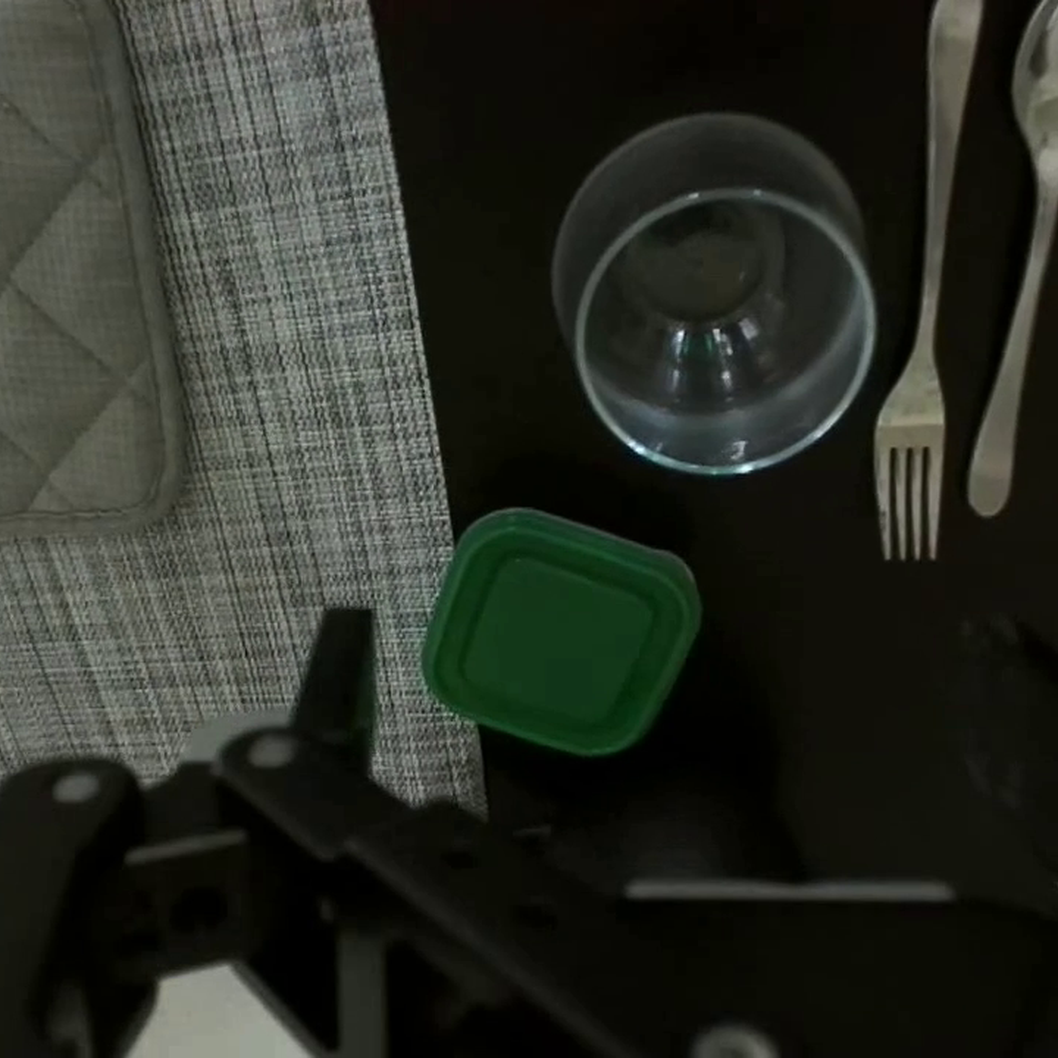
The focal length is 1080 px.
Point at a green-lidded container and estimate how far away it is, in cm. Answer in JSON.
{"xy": [560, 632], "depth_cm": 38.9}
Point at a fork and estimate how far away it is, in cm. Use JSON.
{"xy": [919, 398], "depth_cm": 36.5}
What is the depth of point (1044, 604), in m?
0.394
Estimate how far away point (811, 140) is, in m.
0.336
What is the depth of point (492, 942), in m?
0.081
